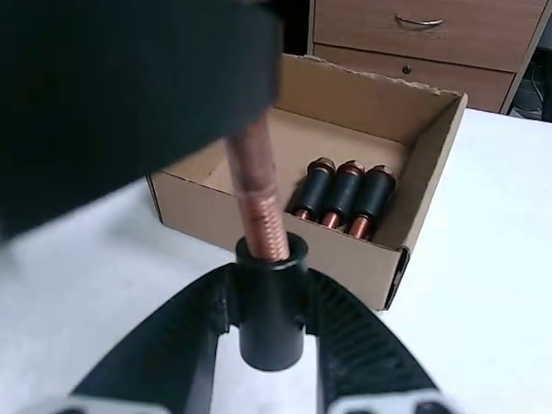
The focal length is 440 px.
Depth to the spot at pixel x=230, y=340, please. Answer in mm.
It's roughly 232mm from the lens.
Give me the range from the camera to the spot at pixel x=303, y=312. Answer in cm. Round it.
13cm or so.
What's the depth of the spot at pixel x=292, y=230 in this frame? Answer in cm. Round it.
Its depth is about 24cm.
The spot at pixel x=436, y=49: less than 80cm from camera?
No
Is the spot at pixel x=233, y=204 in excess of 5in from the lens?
Yes
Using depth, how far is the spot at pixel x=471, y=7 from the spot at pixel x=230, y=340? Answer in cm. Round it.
About 120cm.
